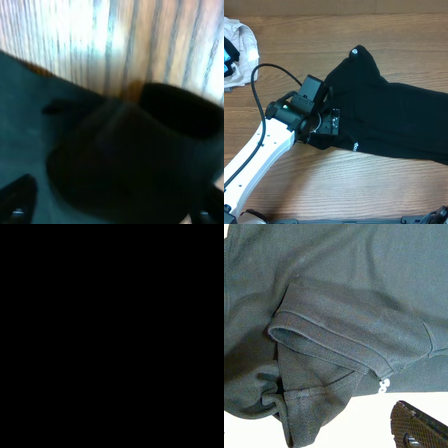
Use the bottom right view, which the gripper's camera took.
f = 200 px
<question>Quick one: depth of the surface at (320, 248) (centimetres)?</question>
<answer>20 cm</answer>
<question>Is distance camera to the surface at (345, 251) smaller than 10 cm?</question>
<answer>no</answer>
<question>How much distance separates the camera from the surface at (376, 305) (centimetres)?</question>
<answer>23 cm</answer>
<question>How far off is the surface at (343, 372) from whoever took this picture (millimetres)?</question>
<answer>210 mm</answer>
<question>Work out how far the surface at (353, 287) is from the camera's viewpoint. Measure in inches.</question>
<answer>9 in</answer>
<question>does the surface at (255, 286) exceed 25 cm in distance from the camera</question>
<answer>no</answer>
